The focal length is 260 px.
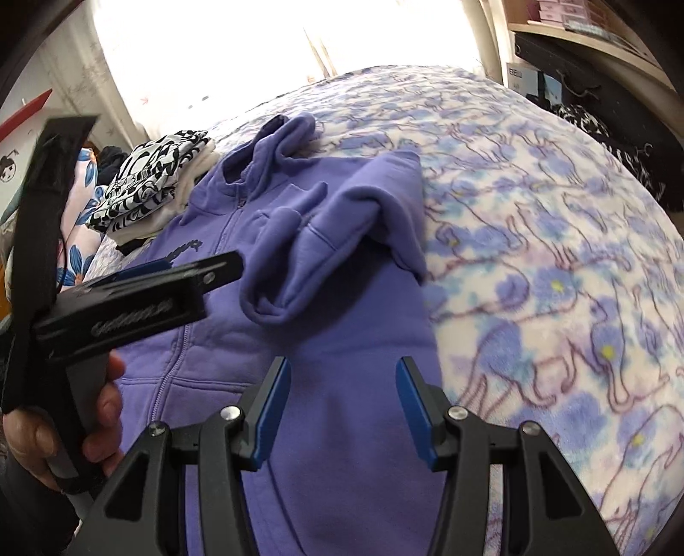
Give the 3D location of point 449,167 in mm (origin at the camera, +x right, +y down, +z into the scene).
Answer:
(144, -172, 303)

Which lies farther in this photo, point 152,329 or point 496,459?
point 152,329

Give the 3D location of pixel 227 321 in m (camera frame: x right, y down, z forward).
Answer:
(-0.113, 0.026, 0.238)

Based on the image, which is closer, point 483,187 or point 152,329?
point 152,329

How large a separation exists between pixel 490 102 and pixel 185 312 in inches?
24.61

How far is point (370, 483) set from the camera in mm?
124

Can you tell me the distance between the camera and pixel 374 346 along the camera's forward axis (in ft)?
0.59

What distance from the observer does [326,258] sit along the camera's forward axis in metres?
0.17

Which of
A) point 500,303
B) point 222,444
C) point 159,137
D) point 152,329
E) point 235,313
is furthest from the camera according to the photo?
point 159,137

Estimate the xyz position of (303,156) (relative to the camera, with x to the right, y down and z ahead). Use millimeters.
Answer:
(-72, -253, 427)

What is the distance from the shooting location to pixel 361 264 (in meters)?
0.22

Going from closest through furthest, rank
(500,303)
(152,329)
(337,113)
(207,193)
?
(152,329)
(500,303)
(207,193)
(337,113)

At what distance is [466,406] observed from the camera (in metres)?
0.15

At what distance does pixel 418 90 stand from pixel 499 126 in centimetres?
30.1

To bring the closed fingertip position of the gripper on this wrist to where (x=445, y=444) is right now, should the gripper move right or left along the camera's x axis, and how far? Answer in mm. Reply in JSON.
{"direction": "right", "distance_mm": 30}

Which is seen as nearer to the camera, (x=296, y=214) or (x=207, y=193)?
(x=296, y=214)

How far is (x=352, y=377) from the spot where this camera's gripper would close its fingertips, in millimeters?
47

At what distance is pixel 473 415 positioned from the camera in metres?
0.07

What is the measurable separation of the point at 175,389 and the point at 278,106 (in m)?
0.96

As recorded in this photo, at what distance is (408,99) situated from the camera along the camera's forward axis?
477mm

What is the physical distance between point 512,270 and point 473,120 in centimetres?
35.2

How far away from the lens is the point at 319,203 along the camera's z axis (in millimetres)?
223

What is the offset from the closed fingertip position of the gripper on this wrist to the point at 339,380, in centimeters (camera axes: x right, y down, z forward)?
(-0.4, 2.2, 4.4)

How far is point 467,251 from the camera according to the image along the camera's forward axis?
22.1 cm

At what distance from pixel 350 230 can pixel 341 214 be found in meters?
0.01

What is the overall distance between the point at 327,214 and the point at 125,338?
0.14 metres

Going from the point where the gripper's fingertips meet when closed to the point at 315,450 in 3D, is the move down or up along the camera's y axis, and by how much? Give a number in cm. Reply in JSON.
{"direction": "down", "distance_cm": 6.3}
